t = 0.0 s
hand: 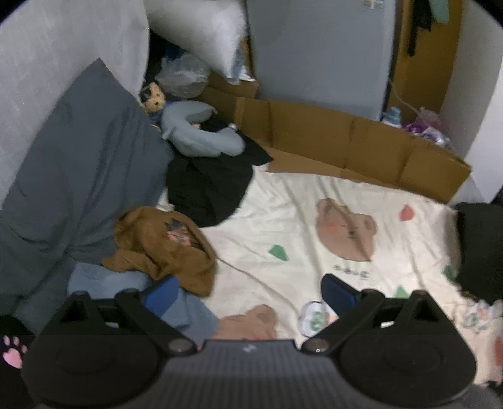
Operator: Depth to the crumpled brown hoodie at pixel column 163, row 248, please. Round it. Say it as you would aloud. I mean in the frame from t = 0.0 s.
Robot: forty-nine centimetres
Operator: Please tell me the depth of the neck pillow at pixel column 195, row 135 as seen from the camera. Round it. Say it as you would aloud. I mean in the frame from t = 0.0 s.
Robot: fifty-nine centimetres
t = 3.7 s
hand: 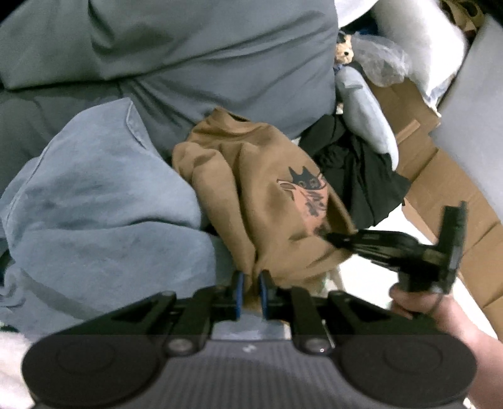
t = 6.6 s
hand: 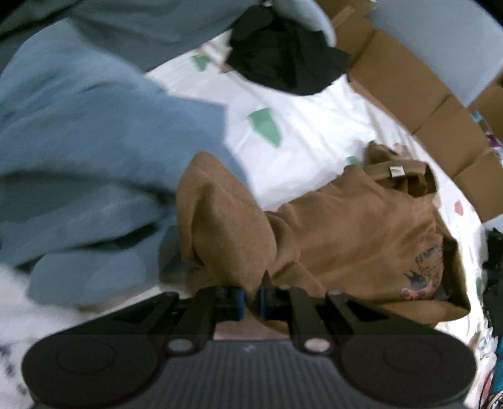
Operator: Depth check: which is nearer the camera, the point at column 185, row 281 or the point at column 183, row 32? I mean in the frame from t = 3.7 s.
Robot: the point at column 185, row 281
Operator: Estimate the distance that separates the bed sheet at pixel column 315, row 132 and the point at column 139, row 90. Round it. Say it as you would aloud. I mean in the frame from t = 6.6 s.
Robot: thirty centimetres
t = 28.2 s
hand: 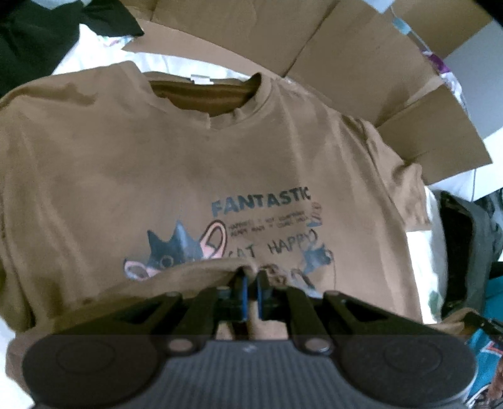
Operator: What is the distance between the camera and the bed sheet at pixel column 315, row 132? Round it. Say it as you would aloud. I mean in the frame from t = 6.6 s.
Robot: thirty-eight centimetres
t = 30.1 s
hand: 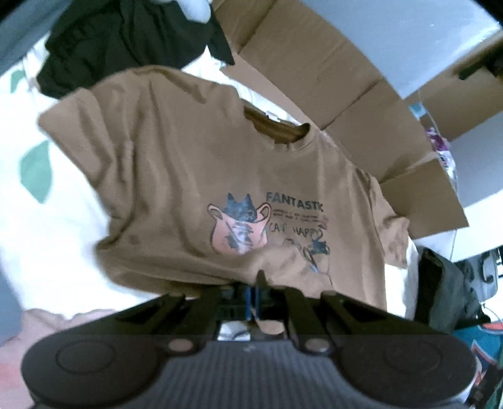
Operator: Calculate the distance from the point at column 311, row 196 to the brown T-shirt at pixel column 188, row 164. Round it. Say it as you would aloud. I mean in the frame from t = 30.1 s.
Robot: twenty centimetres
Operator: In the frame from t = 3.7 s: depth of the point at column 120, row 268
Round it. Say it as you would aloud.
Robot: fourteen centimetres
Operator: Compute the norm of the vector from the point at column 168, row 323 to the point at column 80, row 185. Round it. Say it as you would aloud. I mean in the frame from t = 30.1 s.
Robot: twenty-one centimetres
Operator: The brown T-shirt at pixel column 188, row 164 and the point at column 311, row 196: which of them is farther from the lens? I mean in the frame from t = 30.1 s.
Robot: the point at column 311, row 196
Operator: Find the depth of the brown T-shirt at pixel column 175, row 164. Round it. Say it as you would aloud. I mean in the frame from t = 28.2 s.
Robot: twenty centimetres
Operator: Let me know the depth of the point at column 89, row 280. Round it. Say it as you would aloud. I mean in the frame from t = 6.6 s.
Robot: fifteen centimetres
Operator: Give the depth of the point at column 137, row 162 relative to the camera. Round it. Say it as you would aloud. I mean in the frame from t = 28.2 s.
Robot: eighteen centimetres
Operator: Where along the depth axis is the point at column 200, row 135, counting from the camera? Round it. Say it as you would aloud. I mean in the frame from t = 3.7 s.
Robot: thirty centimetres
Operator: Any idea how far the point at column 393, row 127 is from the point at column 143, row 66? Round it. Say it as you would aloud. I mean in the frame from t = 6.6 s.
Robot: fifty-nine centimetres
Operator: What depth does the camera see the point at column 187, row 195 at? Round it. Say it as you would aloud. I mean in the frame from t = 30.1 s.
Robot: twenty-seven centimetres
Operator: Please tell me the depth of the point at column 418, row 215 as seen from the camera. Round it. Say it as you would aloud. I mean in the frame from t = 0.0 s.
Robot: fifty-seven centimetres
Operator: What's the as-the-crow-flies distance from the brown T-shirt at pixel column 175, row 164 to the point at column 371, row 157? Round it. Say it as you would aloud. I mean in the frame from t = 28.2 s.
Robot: thirty-two centimetres
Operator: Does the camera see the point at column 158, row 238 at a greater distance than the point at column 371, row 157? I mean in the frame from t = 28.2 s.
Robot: no
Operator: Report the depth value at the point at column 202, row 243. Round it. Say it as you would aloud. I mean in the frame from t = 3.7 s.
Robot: eighteen centimetres
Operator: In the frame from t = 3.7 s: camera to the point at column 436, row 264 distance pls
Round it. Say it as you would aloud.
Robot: seventeen centimetres
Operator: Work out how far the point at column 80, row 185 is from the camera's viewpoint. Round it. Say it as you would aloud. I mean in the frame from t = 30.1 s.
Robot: twenty centimetres
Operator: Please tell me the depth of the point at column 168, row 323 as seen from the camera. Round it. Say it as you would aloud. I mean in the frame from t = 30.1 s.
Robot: seven centimetres
